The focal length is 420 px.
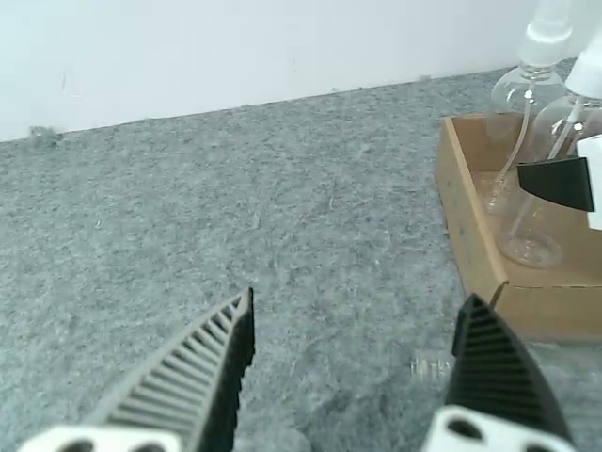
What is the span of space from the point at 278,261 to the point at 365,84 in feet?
1.038

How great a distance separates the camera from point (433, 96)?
490 millimetres

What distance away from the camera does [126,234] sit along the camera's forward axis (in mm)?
372

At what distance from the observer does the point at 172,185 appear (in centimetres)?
41.4

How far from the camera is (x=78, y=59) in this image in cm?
49.8

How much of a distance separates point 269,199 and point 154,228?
0.104m

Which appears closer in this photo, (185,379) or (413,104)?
(185,379)

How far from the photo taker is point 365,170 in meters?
0.405

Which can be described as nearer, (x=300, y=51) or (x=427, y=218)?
(x=427, y=218)

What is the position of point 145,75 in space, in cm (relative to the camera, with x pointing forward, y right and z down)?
(51.4, -18.7, -18.6)

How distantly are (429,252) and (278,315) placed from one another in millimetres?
126

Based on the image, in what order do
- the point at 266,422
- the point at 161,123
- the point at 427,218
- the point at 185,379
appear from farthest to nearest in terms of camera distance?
the point at 161,123
the point at 427,218
the point at 266,422
the point at 185,379

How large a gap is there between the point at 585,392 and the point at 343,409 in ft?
0.449

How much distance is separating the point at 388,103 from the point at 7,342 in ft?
1.406

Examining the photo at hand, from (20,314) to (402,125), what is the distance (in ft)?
1.285

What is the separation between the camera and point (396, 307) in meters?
0.299

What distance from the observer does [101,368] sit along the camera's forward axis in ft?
0.952

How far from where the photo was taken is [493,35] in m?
0.516

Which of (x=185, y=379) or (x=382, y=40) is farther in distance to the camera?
(x=382, y=40)

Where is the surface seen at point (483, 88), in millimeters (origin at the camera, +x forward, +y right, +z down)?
(492, 211, -162)

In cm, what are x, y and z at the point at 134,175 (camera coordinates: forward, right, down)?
(43.2, -16.9, -5.5)

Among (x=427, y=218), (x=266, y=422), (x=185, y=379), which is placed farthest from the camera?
(x=427, y=218)

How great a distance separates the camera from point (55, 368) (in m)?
0.292
